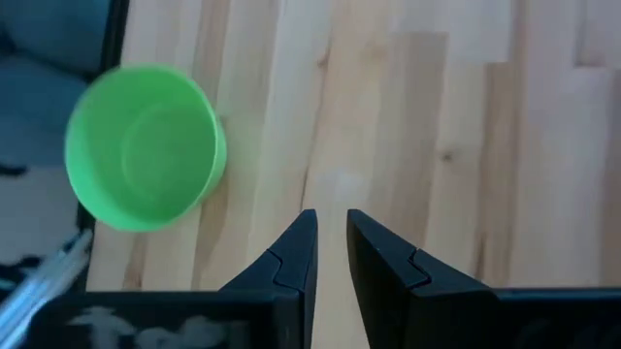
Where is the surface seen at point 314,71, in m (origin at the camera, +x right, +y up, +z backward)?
(0.005, 0.081, -0.250)

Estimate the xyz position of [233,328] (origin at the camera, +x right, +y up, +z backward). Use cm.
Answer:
(-0.8, -1.7, -3.4)

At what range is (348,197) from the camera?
0.241m

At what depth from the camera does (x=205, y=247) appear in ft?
0.842

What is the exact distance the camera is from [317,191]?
245 mm

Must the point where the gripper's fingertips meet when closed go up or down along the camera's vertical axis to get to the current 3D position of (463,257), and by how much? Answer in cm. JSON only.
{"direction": "down", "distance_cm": 4.2}

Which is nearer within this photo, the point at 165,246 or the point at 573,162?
the point at 573,162

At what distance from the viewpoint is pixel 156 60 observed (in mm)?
273

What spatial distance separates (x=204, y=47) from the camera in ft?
0.873

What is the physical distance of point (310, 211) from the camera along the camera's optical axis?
10.4 centimetres

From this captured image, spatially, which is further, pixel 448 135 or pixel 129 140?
pixel 129 140

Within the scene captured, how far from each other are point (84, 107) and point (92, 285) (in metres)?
0.154

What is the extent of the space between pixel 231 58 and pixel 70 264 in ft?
0.710

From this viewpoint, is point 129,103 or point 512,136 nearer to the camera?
point 512,136

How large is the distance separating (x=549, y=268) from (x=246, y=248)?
21.9 cm

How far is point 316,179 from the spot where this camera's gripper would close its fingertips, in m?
0.137

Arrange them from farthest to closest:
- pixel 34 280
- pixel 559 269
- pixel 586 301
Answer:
pixel 34 280, pixel 559 269, pixel 586 301

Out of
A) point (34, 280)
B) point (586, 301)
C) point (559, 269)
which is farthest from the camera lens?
point (34, 280)

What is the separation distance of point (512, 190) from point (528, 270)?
57mm

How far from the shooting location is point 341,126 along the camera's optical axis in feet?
0.802

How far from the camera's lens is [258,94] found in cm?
25.6

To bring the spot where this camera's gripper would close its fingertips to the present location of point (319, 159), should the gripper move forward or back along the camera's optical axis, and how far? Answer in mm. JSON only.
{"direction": "forward", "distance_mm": 136}

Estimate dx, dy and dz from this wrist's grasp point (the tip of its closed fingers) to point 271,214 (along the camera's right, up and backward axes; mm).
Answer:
(-40, -14, -140)

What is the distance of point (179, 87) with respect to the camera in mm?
234

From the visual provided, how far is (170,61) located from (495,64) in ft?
0.851

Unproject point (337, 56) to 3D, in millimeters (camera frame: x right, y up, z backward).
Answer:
(23, 91, -248)

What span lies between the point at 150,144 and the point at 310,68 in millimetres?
148
